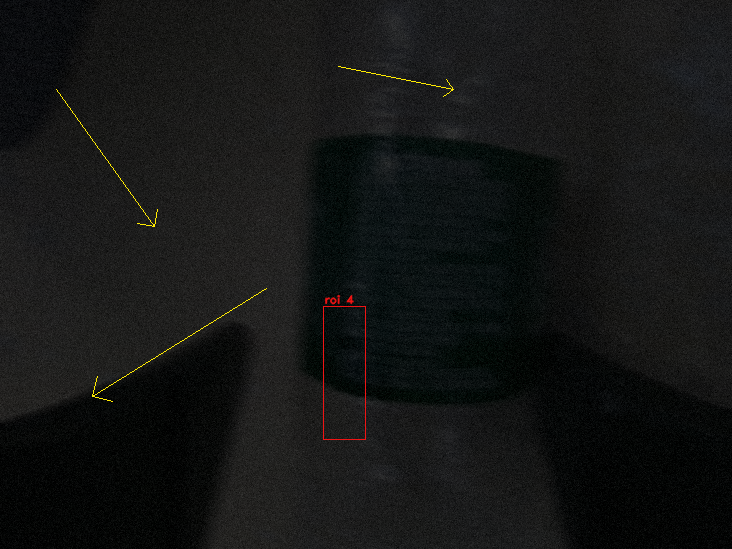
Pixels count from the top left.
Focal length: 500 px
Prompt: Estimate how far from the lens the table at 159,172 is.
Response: 0.219 meters

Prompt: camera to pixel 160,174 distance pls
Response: 0.219 meters

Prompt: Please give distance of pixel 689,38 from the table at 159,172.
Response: 0.199 meters

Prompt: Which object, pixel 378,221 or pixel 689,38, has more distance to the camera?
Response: Pixel 689,38

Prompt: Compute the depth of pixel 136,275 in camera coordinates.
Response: 0.230 meters

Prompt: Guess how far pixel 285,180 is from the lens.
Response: 0.189 meters

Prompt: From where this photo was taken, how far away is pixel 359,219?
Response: 0.103 meters

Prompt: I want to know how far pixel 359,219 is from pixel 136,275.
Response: 0.165 meters

